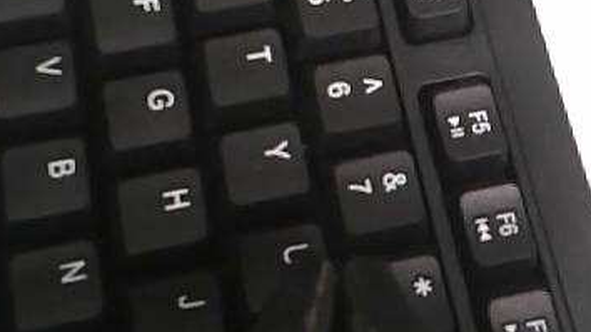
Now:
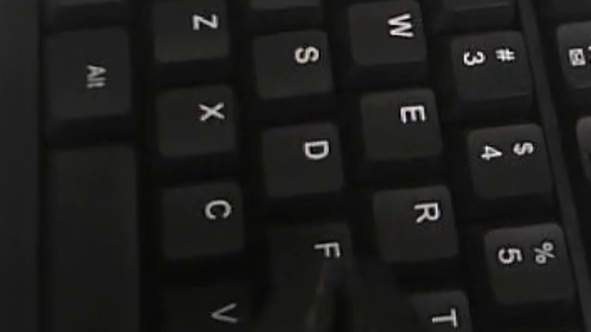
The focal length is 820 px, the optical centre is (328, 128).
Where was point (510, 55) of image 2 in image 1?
out of view
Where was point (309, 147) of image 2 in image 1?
out of view
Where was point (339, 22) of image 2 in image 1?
out of view
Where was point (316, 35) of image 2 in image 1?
out of view
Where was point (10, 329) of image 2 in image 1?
out of view
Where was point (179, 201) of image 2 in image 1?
out of view
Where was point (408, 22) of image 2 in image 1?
out of view
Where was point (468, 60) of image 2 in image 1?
out of view
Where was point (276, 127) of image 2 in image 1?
out of view
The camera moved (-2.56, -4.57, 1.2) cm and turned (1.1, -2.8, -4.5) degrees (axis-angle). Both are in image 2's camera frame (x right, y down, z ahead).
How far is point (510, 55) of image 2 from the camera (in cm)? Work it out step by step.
Same point in image 1: out of view, so can't triangulate
Depth ~ 16.1 cm
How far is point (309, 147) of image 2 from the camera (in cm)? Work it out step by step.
Same point in image 1: out of view, so can't triangulate
Depth ~ 15.4 cm
